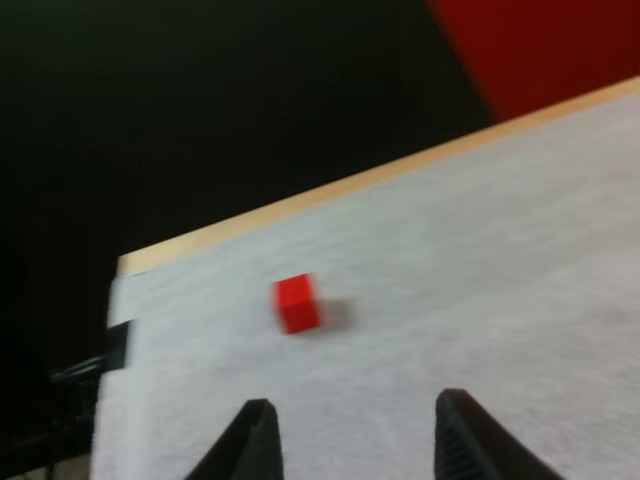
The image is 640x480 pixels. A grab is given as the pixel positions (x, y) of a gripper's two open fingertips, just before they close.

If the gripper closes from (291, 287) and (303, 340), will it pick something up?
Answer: Yes

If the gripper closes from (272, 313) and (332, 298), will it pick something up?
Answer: Yes

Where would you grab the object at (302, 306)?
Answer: [[274, 319], [331, 302]]

